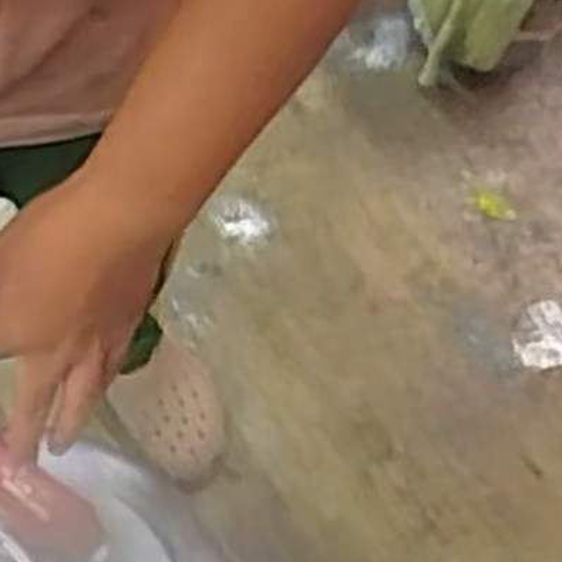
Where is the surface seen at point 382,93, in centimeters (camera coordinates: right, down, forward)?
(13.7, -25.8, 155.1)

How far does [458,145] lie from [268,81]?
1101mm

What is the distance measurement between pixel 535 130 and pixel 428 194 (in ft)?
0.575

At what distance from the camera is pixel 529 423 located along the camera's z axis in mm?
1414

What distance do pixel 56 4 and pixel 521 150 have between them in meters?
1.083

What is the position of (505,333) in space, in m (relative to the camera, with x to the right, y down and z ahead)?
(0.282, 0.066, 1.456)

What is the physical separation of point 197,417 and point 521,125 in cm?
61.4

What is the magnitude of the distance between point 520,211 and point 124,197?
1.084 meters

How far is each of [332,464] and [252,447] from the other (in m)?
0.100

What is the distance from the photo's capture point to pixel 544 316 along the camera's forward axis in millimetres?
1457

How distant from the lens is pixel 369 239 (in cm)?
148.6

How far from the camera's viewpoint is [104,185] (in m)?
0.517

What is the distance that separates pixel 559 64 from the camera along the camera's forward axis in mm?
1599

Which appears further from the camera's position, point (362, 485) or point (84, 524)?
point (362, 485)

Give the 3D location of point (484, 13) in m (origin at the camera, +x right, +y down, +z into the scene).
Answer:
(0.245, -0.325, 1.385)

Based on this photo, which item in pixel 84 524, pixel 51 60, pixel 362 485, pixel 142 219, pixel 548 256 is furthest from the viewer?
pixel 548 256

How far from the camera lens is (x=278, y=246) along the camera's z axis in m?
1.457

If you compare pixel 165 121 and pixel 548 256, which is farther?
pixel 548 256

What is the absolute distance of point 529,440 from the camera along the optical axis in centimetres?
140.7

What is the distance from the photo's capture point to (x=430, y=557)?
1331 millimetres

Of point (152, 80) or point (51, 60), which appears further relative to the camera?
point (51, 60)

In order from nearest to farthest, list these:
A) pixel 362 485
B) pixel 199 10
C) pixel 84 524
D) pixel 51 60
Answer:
pixel 199 10 < pixel 51 60 < pixel 84 524 < pixel 362 485

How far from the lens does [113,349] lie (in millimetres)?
606
